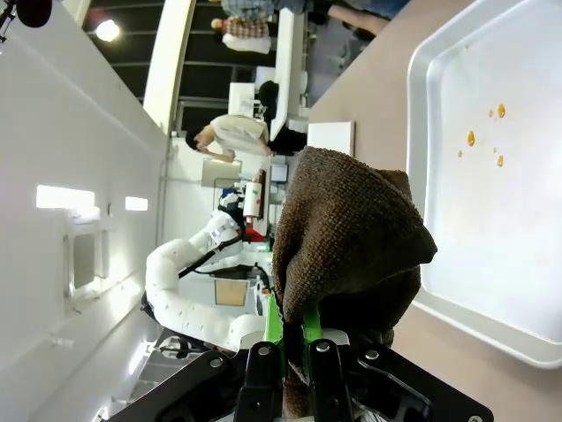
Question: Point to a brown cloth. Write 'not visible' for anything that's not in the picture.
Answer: (352, 219)

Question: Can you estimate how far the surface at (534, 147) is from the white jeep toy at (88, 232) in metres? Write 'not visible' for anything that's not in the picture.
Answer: not visible

